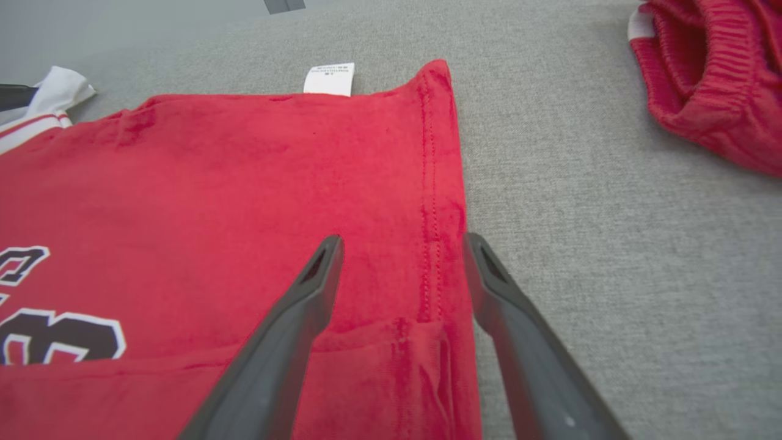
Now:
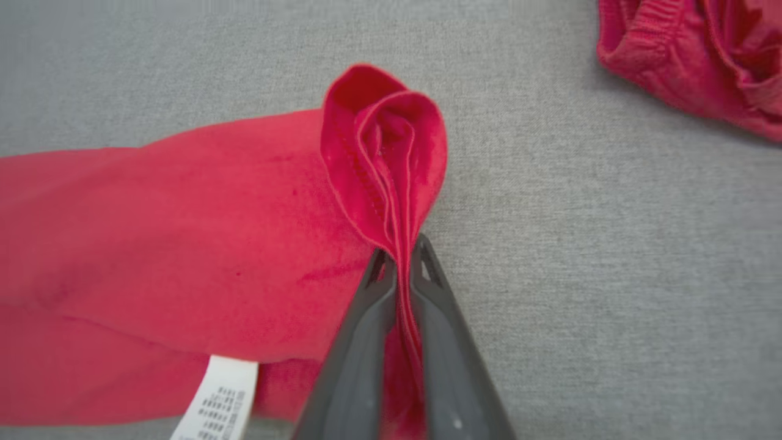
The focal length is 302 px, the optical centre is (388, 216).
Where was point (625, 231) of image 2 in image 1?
[722, 319]
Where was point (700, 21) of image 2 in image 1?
[776, 79]
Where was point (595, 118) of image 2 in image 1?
[662, 182]
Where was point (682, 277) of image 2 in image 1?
out of view
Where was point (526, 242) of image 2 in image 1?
[608, 337]
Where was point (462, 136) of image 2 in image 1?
[514, 207]
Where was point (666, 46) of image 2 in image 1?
[741, 107]
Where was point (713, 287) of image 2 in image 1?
out of view
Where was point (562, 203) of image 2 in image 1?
[643, 285]
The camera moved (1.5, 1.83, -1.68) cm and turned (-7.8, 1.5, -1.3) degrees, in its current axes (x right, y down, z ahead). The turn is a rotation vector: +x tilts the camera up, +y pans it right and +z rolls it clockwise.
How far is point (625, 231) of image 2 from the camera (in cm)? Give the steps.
Same point in image 1: (722, 319)
Lens distortion: too large to triangulate
Estimated depth ≈ 12.3 cm
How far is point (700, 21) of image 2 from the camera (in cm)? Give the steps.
Same point in image 1: (776, 79)
Lens distortion: too large to triangulate
Estimated depth ≈ 11.4 cm
